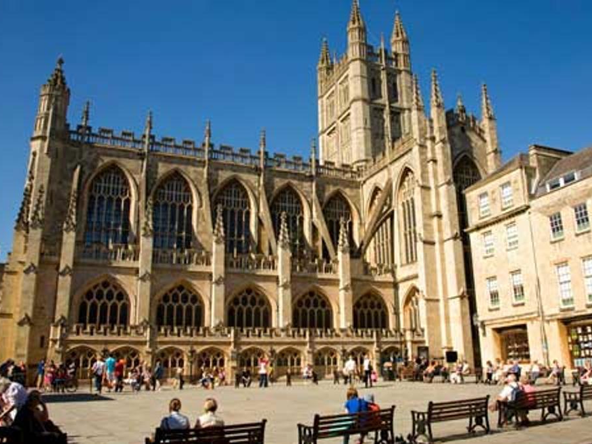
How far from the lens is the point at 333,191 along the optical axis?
46482 mm

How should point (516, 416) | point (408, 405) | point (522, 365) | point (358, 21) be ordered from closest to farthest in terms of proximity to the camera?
point (516, 416) < point (408, 405) < point (522, 365) < point (358, 21)

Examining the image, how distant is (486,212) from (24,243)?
87.5ft

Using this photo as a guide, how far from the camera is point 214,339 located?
3155cm

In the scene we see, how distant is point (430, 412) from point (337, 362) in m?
24.5

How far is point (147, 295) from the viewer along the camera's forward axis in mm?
32965

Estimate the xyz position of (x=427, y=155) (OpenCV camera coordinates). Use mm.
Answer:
(9370, -4720, 38566)

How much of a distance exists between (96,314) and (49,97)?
15429mm

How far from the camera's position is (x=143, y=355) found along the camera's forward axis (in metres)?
30.1

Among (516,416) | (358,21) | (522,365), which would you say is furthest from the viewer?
(358,21)

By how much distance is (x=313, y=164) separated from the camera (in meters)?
46.0

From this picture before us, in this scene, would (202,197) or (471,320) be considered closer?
(471,320)

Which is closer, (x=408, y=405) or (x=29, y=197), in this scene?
(x=408, y=405)

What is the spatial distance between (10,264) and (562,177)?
30245mm

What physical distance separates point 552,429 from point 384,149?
42967 mm

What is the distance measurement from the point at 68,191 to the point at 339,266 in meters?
18.9

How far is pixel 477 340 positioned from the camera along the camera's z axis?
35.5 meters

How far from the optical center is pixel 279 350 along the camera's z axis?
32.6m

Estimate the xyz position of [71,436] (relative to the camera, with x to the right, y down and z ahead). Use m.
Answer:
(-4.50, 4.31, 11.42)

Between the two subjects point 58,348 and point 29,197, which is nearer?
point 58,348

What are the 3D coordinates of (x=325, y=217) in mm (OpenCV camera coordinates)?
(2454, -383, 45721)

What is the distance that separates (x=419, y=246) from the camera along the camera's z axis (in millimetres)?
36601

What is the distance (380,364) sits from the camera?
34400 mm
